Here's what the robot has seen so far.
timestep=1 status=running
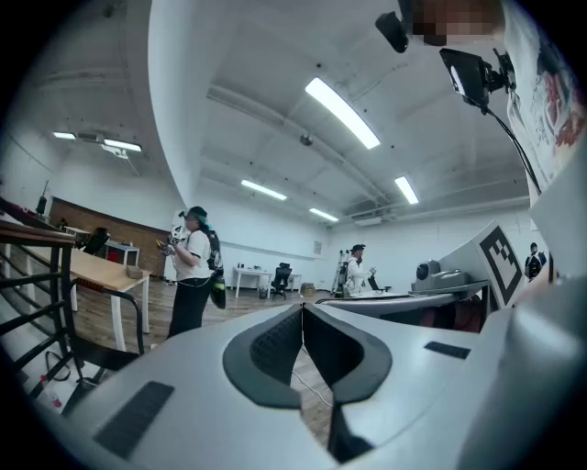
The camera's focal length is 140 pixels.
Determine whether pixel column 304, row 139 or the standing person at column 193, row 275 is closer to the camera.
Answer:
the standing person at column 193, row 275
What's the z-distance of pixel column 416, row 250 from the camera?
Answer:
about 3.52 m
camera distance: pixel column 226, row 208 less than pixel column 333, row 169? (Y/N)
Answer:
N
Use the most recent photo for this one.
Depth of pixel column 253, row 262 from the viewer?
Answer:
about 4.71 m
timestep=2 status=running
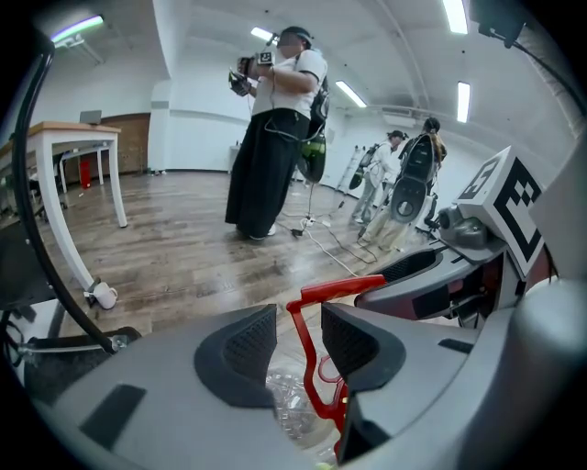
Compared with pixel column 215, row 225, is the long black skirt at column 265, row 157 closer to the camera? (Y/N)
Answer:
Y
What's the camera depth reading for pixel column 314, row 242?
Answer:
about 1.27 m
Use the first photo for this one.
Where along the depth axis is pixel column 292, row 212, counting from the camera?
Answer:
about 5.60 m
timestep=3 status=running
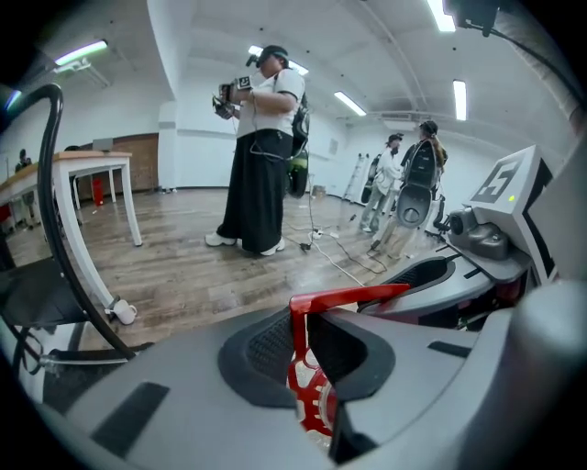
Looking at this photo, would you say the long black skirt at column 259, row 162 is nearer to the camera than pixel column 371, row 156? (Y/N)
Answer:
Y
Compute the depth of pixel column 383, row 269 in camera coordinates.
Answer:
about 1.25 m
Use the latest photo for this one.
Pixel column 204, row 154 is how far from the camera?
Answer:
about 2.92 m
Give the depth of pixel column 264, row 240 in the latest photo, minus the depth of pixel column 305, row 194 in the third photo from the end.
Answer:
-3.36 m
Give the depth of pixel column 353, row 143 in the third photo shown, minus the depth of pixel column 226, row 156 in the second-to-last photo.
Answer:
1.38 m
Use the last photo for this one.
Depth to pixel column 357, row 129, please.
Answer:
about 4.37 m
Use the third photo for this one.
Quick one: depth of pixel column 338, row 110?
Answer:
about 3.75 m
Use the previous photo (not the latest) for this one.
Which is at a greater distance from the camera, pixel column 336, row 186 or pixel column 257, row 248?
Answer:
pixel column 336, row 186
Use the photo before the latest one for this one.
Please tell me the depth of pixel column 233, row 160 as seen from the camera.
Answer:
about 3.44 m
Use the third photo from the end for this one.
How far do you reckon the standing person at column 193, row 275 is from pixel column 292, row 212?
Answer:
about 4.78 m
